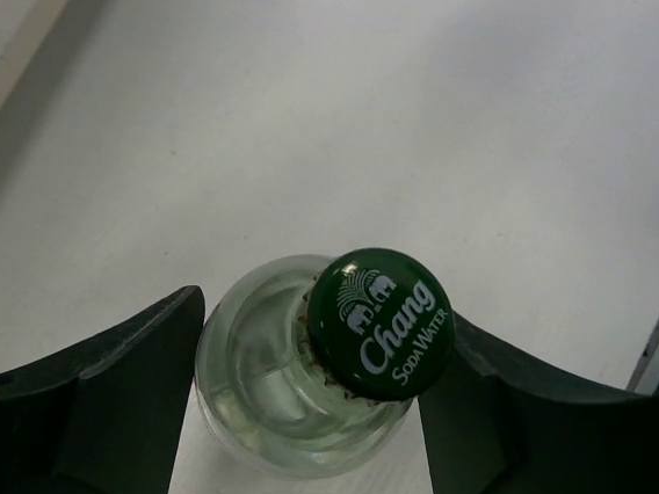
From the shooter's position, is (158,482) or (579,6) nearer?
(158,482)

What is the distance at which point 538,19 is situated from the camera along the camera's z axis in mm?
361

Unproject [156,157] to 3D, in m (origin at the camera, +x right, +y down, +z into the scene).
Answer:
(-0.102, -0.053, 0.263)

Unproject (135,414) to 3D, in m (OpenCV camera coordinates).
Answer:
(-0.039, 0.034, 0.090)

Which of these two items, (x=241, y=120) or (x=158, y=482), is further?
(x=241, y=120)

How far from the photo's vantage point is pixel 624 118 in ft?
1.103

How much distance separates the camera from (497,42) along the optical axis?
34.4 centimetres

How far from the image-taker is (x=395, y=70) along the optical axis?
0.317 m

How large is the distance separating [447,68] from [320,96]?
99 mm

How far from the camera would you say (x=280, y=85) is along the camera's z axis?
29.6cm

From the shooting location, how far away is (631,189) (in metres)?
0.312

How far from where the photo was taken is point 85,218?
0.797ft

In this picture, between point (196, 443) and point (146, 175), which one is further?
point (146, 175)

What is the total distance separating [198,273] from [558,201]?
0.761 ft

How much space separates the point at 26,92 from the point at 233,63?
125 millimetres

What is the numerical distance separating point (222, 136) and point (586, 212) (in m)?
0.240

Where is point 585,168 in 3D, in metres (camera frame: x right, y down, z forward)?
(0.176, -0.054, 0.312)

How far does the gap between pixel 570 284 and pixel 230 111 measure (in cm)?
23.5

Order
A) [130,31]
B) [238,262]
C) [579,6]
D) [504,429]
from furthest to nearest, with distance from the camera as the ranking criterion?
[579,6] → [130,31] → [238,262] → [504,429]

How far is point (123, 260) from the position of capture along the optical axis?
238 mm

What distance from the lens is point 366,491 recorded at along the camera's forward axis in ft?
0.714

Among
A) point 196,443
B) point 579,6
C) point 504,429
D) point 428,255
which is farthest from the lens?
point 579,6

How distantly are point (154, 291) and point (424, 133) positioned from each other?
0.194 metres
